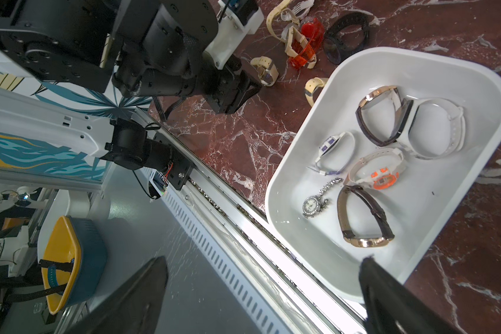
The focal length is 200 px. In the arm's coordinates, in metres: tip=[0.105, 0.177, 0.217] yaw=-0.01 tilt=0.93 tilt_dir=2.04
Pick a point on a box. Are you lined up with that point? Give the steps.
Box: at (476, 117)
Where the gripper would land, going straight down: (342, 242)
Gap right in the picture ≈ 0.150 m
Gap up in the picture ≈ 0.118 m
Picture right, in the arm's axes = (cos(yaw), sin(yaw)) = (cos(-0.01), sin(-0.01)) = (1.000, -0.010)
Picture up, in the arm's axes = (-sin(yaw), cos(yaw)) = (0.010, 1.000)
Move = gap right * picture right + gap up * picture up = 0.150 * (1.000, -0.010) + 0.118 * (0.010, 1.000) = (0.151, 0.116) m
Goal = tip + move = (0.105, 0.177) + (0.151, 0.116) = (0.256, 0.293) m
Distance to move = sqrt(0.151^2 + 0.116^2) = 0.190 m
Lined up (within 0.02 m)? 0.190 >= 0.02, so no
